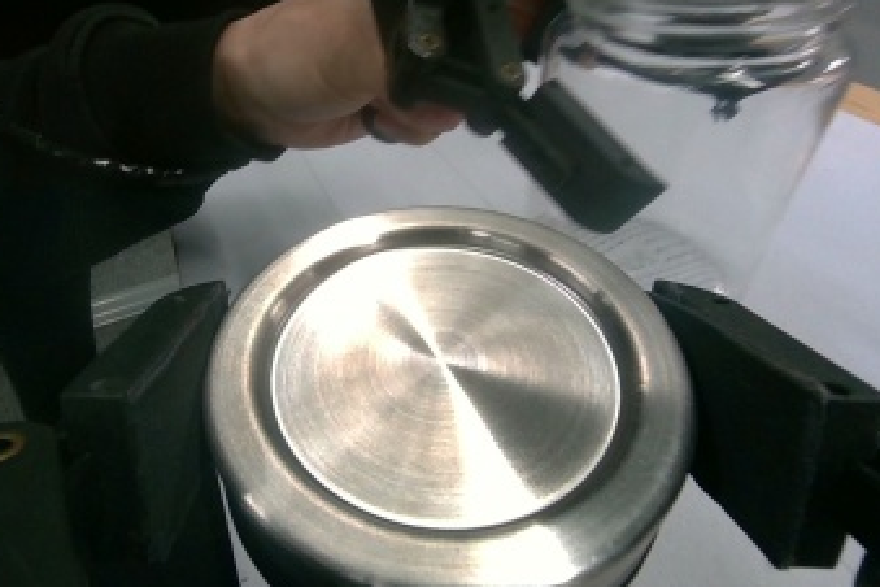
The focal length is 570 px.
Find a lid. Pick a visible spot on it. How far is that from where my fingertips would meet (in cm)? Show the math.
Where the fingertips would meet: pixel (430, 315), depth ≈ 11.2 cm
Lid: pixel (447, 388), depth ≈ 7.9 cm
Ahead = object depth - fingertip depth = 7.9 - 11.2 = -3.3 cm
Right of the fingertips ≈ 0.0 cm
Down from the fingertips ≈ 0.8 cm
Total distance = sqrt(ahead^2 + right^2 + down^2) = sqrt((-3.3)^2 + 0.0^2 + 0.8^2) = 3.4 cm
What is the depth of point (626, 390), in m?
0.08
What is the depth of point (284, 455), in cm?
7.0
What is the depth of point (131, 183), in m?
0.26
